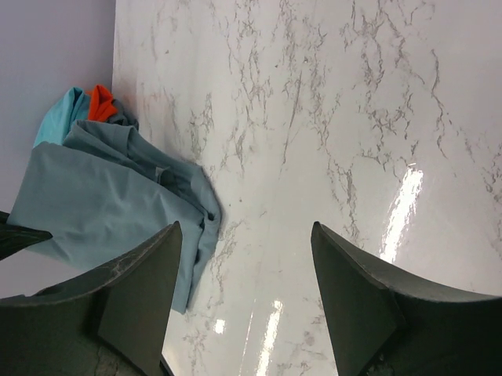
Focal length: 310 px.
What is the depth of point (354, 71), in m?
0.24
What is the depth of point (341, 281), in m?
0.10
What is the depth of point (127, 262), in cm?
9.6
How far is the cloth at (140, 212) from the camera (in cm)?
40.6
